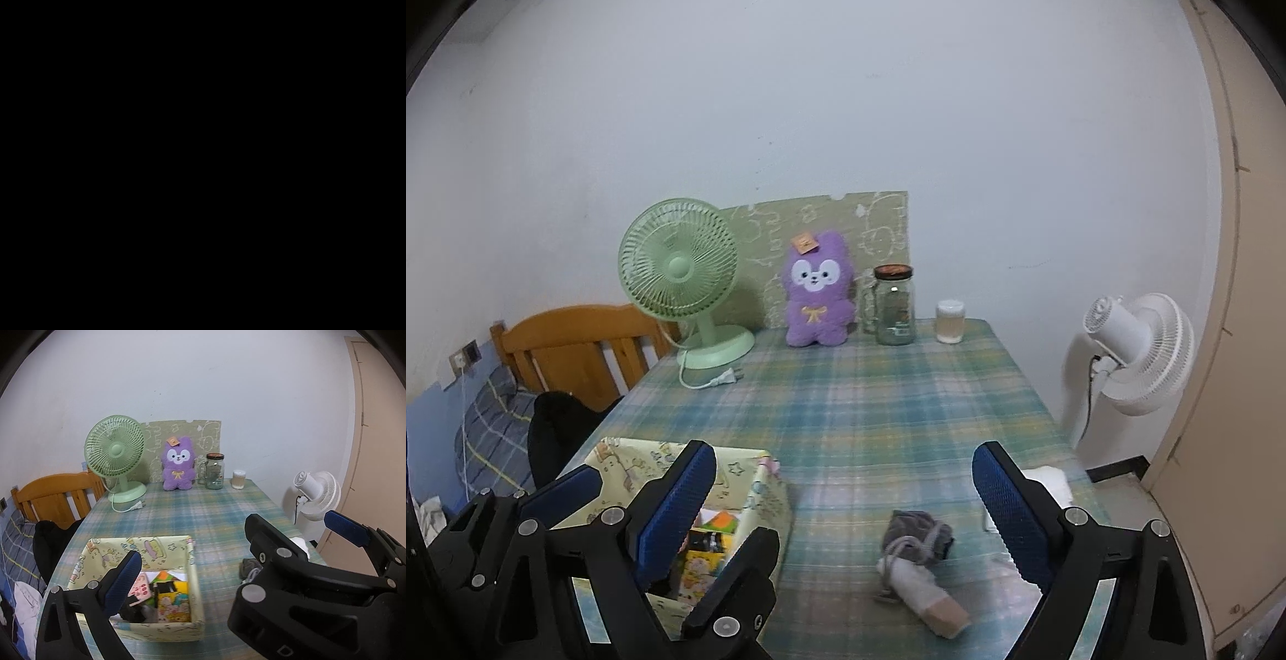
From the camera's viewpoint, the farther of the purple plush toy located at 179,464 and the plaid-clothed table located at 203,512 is the purple plush toy.
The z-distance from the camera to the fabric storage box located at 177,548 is 26 cm.
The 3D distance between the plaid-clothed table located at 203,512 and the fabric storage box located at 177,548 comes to 25 cm.
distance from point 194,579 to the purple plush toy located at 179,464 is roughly 49 cm
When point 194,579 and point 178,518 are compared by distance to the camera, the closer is point 194,579.
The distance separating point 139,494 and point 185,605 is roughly 50 cm.
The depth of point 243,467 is 75 cm.
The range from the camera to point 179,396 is 53 cm.
